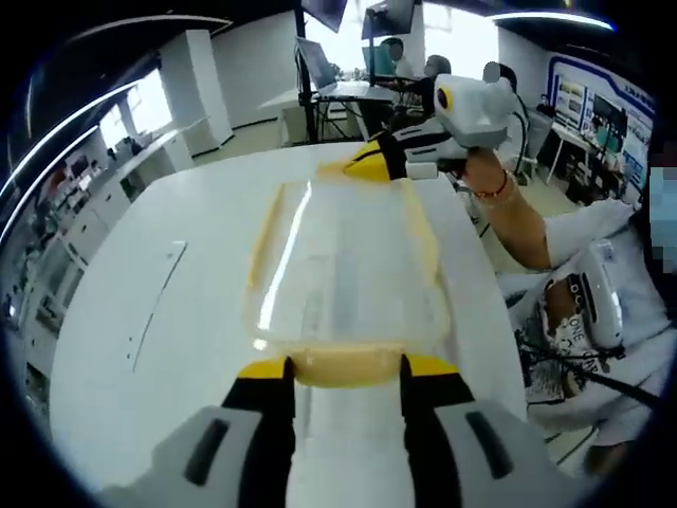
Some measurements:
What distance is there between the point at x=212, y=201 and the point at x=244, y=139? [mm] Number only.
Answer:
3699
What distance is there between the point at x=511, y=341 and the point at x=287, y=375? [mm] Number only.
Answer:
285
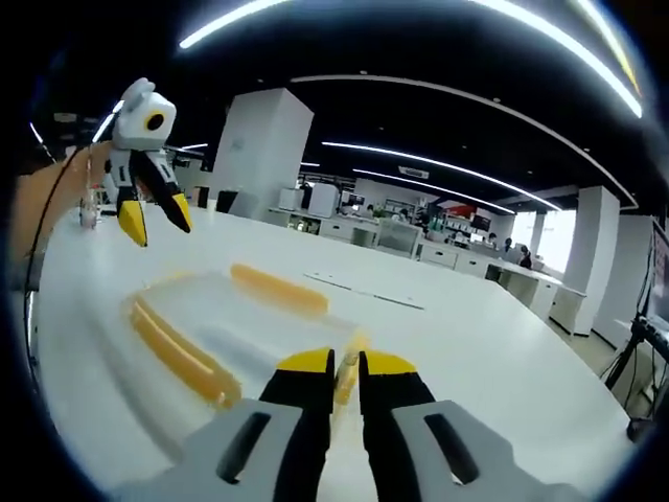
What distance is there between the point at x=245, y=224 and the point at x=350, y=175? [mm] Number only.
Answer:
4431
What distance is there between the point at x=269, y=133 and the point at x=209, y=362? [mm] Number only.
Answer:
3149
